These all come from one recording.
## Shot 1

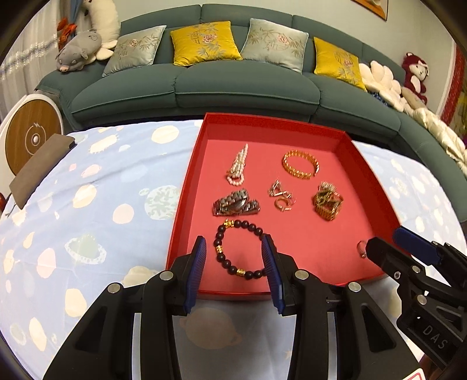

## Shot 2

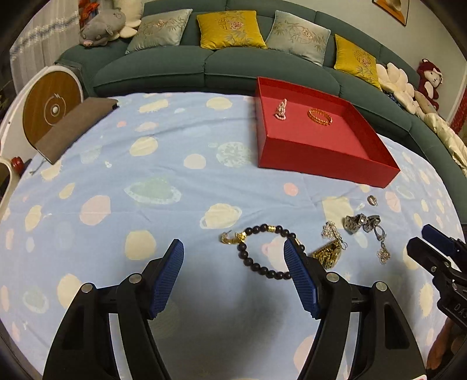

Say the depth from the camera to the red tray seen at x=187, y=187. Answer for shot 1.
approx. 16.7 centimetres

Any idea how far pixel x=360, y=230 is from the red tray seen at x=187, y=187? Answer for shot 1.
approx. 21.6 centimetres

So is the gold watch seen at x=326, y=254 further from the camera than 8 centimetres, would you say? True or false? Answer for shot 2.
true

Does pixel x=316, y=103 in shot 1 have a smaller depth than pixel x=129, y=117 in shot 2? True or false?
false

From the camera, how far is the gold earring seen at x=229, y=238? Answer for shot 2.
approx. 16.9 centimetres

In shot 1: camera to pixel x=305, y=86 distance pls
approx. 71.3 centimetres

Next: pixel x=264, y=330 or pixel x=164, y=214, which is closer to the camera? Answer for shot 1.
pixel x=264, y=330

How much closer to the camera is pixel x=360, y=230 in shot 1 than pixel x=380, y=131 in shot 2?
63.5 centimetres

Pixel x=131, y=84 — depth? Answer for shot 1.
approx. 65.9 centimetres

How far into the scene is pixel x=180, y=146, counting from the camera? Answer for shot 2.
approx. 23.9 centimetres

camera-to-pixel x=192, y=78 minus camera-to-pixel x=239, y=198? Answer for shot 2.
approx. 52.1 centimetres

